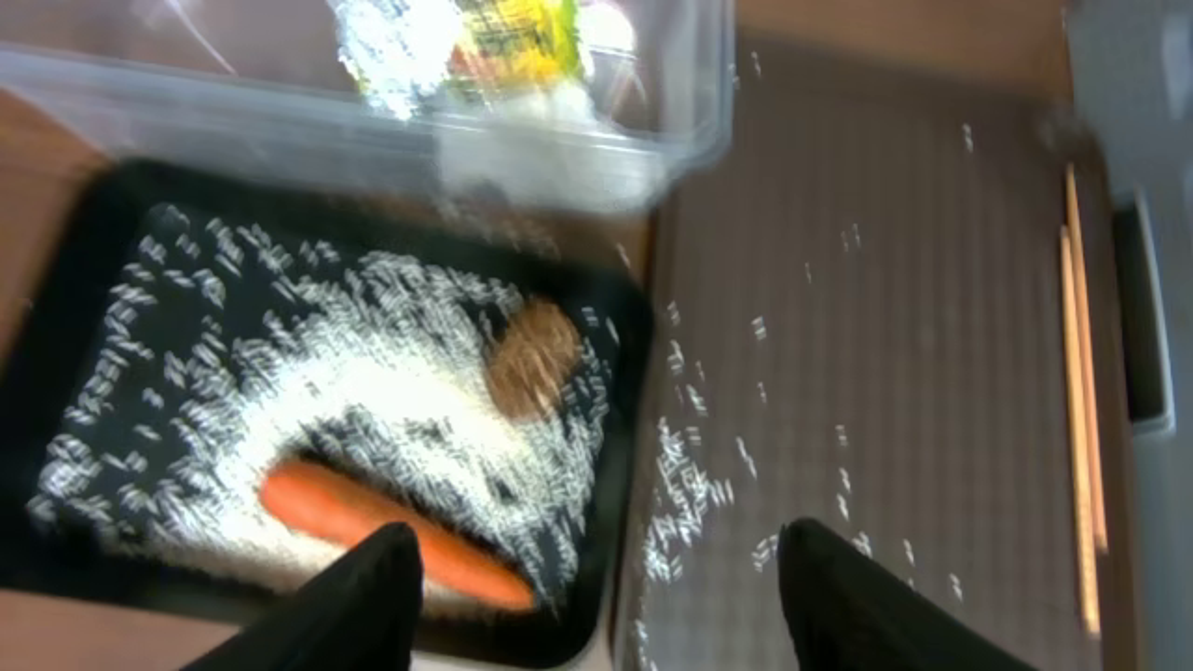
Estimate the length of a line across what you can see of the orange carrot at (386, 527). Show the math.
Actual size ~ 12.8 cm
Edges: (265, 481), (525, 581)
Size in the image = sqrt((525 - 265)**2 + (581 - 481)**2) = 279 px
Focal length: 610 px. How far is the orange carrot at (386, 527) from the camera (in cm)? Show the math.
Distance from the camera = focal length * actual size / size in the image = 610 * 12.8 / 279 = 28.0 cm
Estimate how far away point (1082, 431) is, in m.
0.368
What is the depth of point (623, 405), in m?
0.319
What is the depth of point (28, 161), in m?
0.309
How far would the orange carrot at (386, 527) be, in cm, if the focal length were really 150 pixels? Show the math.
Distance from the camera = focal length * actual size / size in the image = 150 * 12.8 / 279 = 6.9 cm
